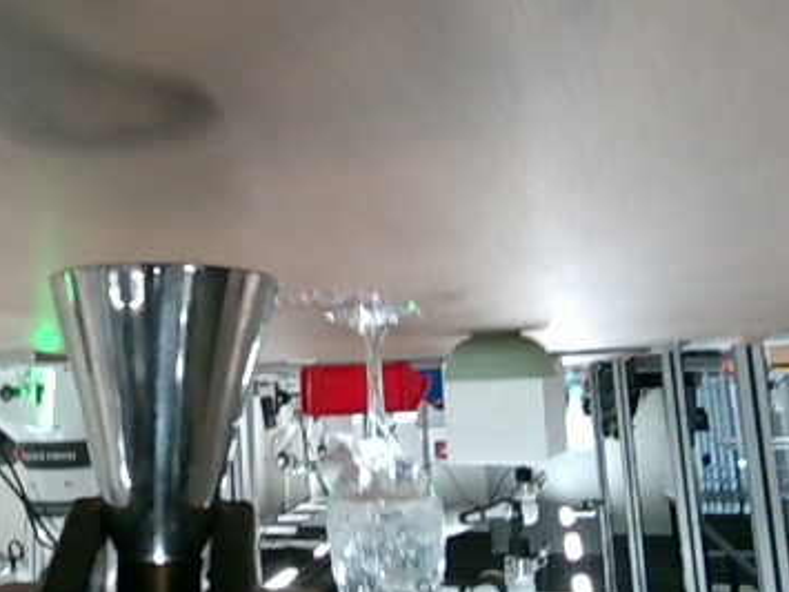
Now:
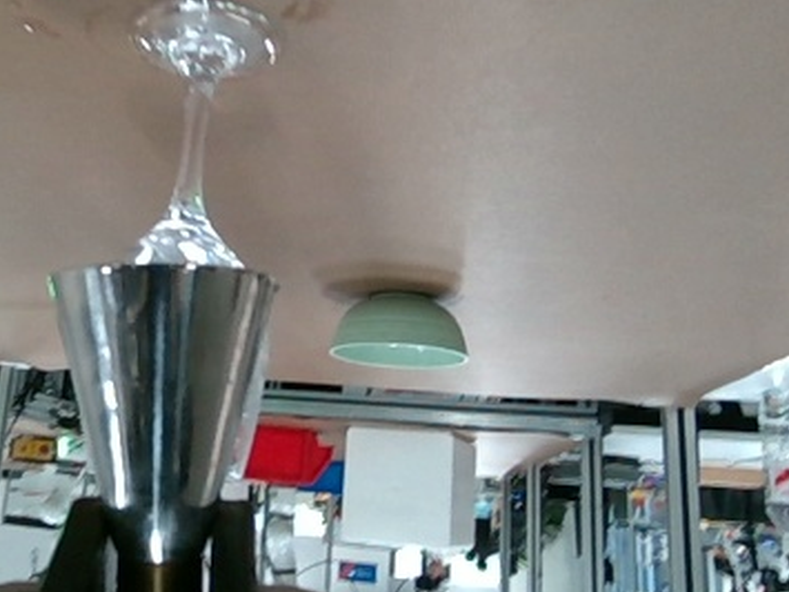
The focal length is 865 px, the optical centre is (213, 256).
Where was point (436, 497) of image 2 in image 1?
[531, 419]
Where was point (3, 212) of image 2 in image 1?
hidden
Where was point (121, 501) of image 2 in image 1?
moved
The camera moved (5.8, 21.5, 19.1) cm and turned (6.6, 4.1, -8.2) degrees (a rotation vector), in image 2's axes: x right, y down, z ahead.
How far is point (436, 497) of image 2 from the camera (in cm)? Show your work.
Same point in image 1: (531, 419)
Lens distortion: small
With the camera's turn undone = (531, 419) rotated by (-6.6, -4.1, 8.2) degrees = (438, 560)
Shift in y = 560 - 497 = 63 px
Pixels from centre = 560 - 256 = 304 px
Depth = (focal length * move down - pixels from centre * move ahead) / shift = (865 * 21.5 - 304 * 19.1) / 63 = (18597.5 - 5806.4) / 63 = 12791.1 / 63 = 203.0 cm
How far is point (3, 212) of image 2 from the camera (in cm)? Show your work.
Same point in image 1: hidden, so can't triangulate
Depth: about 68.7 cm
